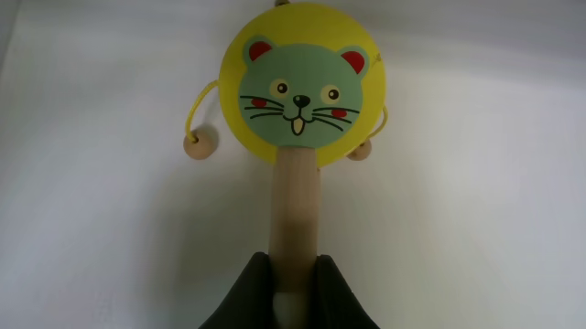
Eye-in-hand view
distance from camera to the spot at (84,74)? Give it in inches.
Estimated at 5.0 in.
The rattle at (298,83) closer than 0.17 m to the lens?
Yes.
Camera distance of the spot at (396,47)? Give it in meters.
The depth is 0.159 m.
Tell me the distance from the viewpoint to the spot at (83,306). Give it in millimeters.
Estimated at 108 mm.
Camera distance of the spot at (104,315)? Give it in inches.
Depth: 4.3 in.
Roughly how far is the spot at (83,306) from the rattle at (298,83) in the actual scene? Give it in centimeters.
Roughly 11.0 cm.
